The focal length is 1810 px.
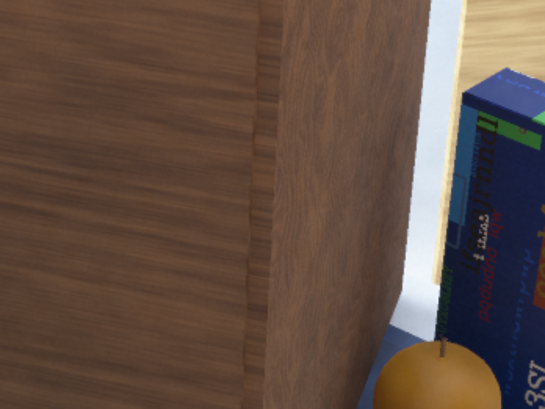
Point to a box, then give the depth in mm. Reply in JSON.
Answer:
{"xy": [541, 242], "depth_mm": 880}

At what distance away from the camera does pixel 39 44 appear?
2.059ft

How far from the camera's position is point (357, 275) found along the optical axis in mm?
858

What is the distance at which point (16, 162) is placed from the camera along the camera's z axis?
0.655 m

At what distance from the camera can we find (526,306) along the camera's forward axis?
2.958ft

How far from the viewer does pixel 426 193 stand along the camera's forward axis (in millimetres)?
2630
